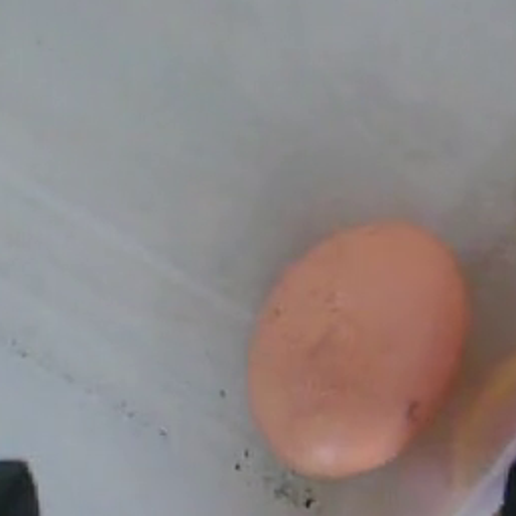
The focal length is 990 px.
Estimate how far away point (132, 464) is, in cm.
25.0
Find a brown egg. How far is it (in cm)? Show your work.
Pixel: (363, 325)
Edges: (295, 468), (416, 227)
Span in the image = sqrt((416 - 295)^2 + (468 - 227)^2) = 270 px
Real span: about 5.4 cm
Depth = focal length * real span / span in the image = 990 * 5.4 / 270 = 19.8 cm
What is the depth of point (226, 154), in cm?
22.9
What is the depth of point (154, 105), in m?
0.226
